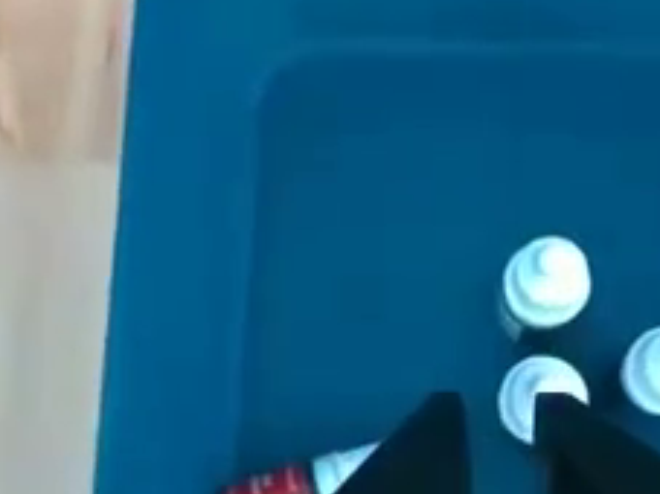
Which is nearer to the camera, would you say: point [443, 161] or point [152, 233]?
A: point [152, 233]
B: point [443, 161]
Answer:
A
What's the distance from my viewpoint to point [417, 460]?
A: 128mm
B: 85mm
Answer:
B
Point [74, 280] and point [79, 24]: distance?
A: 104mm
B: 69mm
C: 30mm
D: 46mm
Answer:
B
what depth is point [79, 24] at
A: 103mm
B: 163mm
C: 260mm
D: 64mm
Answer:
C
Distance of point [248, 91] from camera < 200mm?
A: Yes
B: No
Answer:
B
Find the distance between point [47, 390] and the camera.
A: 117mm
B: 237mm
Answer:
B
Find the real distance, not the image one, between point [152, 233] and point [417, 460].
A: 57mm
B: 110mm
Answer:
B
